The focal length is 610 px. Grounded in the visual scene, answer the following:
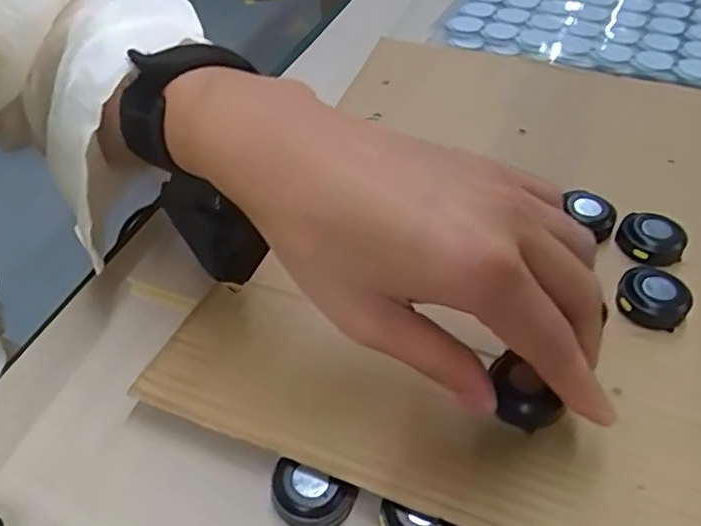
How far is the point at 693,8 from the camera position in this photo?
1.601 feet

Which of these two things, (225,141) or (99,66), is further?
(99,66)

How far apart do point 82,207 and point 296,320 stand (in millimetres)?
106

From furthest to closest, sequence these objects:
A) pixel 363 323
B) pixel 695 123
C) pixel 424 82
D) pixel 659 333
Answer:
pixel 424 82 > pixel 695 123 > pixel 659 333 > pixel 363 323

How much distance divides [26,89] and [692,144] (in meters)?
0.439

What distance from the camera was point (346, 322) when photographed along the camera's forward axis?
212 mm

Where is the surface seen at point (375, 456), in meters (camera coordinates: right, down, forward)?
(0.009, 0.071, 0.226)

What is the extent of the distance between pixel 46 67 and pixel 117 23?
4.5cm

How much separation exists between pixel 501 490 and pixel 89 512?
153 mm

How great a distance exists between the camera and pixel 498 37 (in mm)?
467

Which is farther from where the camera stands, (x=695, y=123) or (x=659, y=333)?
(x=695, y=123)

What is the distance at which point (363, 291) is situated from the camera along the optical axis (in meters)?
0.200

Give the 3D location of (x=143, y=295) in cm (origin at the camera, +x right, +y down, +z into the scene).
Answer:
(-10.2, 1.6, 29.7)

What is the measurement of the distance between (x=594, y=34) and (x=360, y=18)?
1.250 feet

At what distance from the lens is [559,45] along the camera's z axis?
1.528 ft

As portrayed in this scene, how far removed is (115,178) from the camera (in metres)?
0.308

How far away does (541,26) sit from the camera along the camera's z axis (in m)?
0.479

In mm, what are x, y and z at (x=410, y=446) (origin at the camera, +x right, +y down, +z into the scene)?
(22, 69, 231)

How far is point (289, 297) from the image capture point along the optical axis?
291 millimetres

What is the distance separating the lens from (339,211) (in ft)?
0.617

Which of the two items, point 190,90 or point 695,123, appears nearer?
point 190,90

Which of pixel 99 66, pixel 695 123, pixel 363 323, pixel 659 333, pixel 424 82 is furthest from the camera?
pixel 424 82
